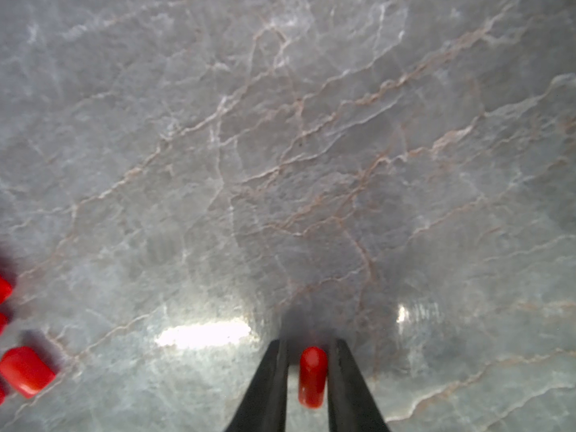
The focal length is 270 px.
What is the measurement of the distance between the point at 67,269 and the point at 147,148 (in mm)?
52

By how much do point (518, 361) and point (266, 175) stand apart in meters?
0.106

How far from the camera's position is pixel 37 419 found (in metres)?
0.118

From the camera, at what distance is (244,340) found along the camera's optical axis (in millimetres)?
101

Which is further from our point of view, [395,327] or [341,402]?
[395,327]

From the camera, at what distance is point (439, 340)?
0.306 feet

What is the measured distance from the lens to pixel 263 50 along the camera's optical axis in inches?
3.18

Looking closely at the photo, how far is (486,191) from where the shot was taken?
0.271 feet

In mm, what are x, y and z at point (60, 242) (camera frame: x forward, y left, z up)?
(101, 80, -9)

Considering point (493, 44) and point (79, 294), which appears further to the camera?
point (79, 294)

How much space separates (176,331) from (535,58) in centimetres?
14.3

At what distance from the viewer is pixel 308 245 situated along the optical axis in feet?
0.299

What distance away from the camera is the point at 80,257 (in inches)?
3.98

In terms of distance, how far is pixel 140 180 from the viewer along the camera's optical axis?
93 millimetres

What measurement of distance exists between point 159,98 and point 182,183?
2.6 centimetres

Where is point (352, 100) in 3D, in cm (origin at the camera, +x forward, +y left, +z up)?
(8.1, -2.0, 3.3)

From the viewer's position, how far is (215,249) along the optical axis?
0.095 m

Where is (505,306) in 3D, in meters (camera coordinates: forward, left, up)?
(0.089, -0.074, -0.029)

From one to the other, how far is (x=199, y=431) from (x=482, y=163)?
13.7 cm

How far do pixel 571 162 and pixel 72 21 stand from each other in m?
0.159
